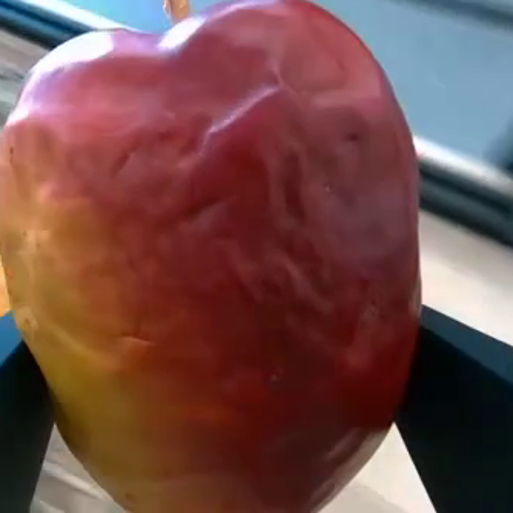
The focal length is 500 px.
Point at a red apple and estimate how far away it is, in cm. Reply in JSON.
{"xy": [211, 252], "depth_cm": 6.5}
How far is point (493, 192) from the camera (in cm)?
25.9
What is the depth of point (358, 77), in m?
0.070
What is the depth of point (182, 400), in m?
0.069
